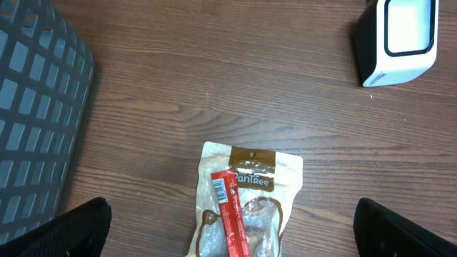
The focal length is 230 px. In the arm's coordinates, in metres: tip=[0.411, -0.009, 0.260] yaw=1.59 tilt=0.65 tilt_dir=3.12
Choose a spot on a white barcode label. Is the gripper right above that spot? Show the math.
White barcode label: pixel (218, 182)
Going straight down, the gripper lands at: (223, 186)
Offset right in the picture ≈ -0.007 m
Offset up in the picture ≈ 0.005 m
Picture right, in the arm's axes = (cos(yaw), sin(yaw)) = (cos(1.59), sin(1.59)) = (-0.019, 1.000)
Picture up, in the arm's axes = (-sin(yaw), cos(yaw)) = (-1.000, -0.019)
Move = offset right × picture right + offset up × picture up = -0.007 × (-0.019, 1.000) + 0.005 × (-1.000, -0.019) = (-0.005, -0.007) m
Target = tip + move = (0.411, -0.009) + (-0.005, -0.007) = (0.406, -0.016) m
Distance to move = √((-0.005)² + (-0.007)²) = 0.009 m
Lined up (within 0.02 m)? 0.009 < 0.02, so yes
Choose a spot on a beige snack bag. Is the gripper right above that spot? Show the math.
Beige snack bag: pixel (268, 170)
Going straight down, the gripper lands at: (223, 186)
Offset right in the picture ≈ 0.068 m
Offset up in the picture ≈ 0.024 m
Picture right, in the arm's axes = (cos(yaw), sin(yaw)) = (cos(1.59), sin(1.59)) = (-0.019, 1.000)
Picture up, in the arm's axes = (-sin(yaw), cos(yaw)) = (-1.000, -0.019)
Move = offset right × picture right + offset up × picture up = 0.068 × (-0.019, 1.000) + 0.024 × (-1.000, -0.019) = (-0.025, 0.068) m
Target = tip + move = (0.411, -0.009) + (-0.025, 0.068) = (0.386, 0.059) m
Distance to move = √((-0.025)² + 0.068²) = 0.072 m
Lined up (within 0.02 m)? 0.072 ≥ 0.02, so no
